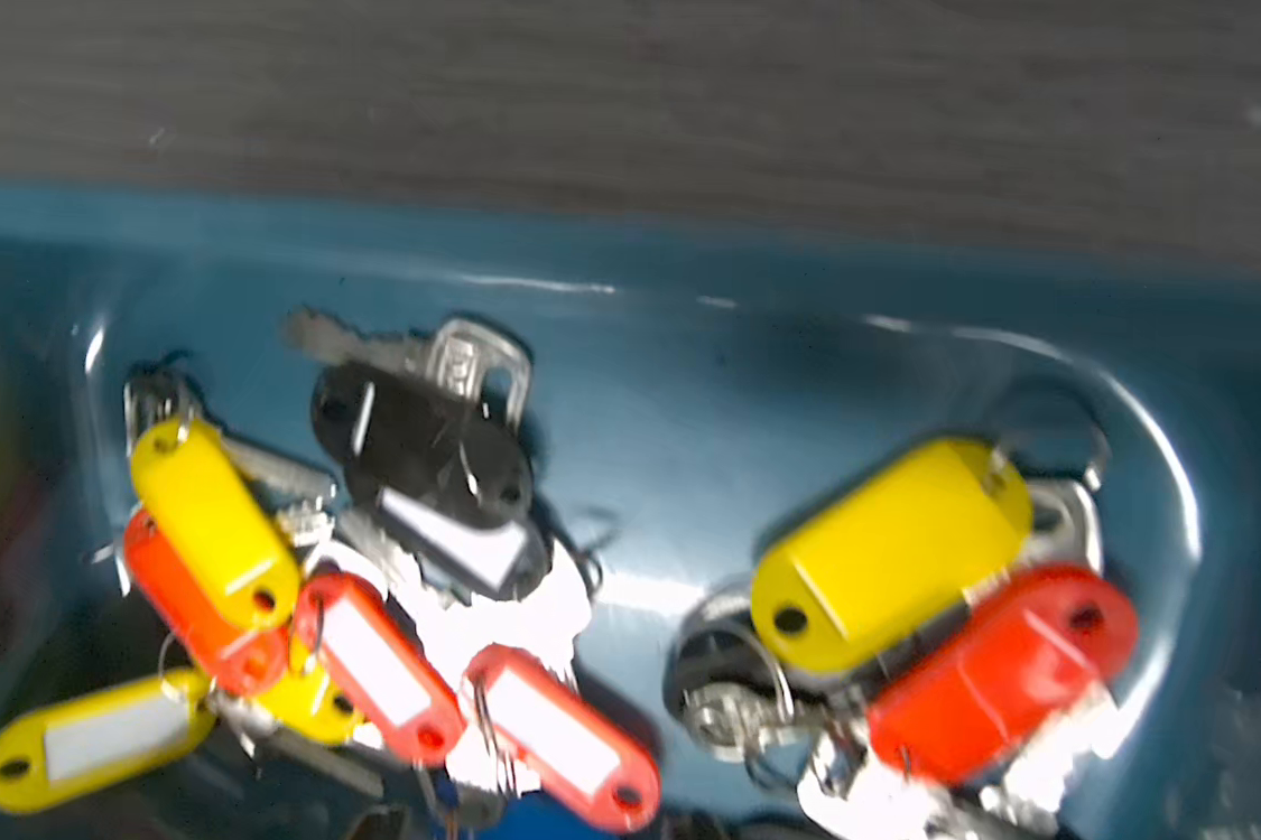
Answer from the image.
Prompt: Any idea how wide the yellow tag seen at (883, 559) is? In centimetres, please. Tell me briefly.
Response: Close to 2.4 centimetres.

